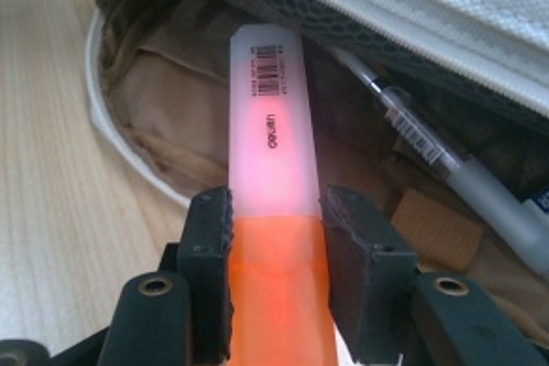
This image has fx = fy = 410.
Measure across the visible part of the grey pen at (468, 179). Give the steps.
Actual size ≈ 1.2 cm
Edge pixels: (456, 191), (483, 165)
Size in the image = sqrt((483 - 456)^2 + (191 - 165)^2) = 37 px
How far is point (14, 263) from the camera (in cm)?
13.9
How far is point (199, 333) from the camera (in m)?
0.070
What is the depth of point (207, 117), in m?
0.154
